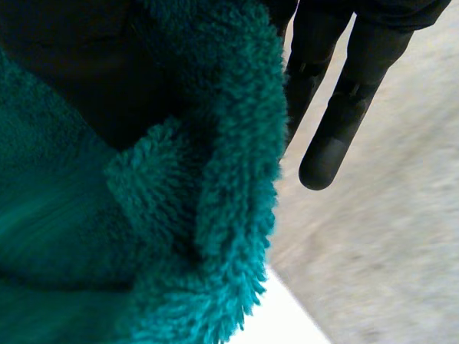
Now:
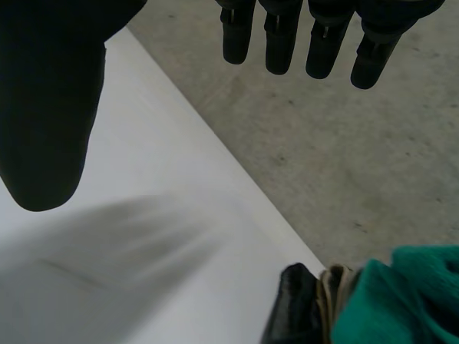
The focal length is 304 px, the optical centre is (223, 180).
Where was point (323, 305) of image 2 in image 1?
out of view
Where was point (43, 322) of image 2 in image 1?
out of view
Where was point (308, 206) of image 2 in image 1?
out of view
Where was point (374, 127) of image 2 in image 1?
out of view
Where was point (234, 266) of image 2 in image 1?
out of view
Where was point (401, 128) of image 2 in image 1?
out of view
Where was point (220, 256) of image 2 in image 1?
out of view
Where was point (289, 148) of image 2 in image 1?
[383, 320]
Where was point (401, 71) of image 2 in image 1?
out of view
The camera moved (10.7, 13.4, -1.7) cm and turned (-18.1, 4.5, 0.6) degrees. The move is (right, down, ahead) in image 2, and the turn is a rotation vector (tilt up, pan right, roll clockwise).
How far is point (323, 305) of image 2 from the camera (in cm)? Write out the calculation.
Same point in image 1: out of view, so can't triangulate
Estimated depth ≈ 31.0 cm
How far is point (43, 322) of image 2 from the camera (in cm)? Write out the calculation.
Same point in image 1: out of view, so can't triangulate
Estimated depth ≈ 15.4 cm
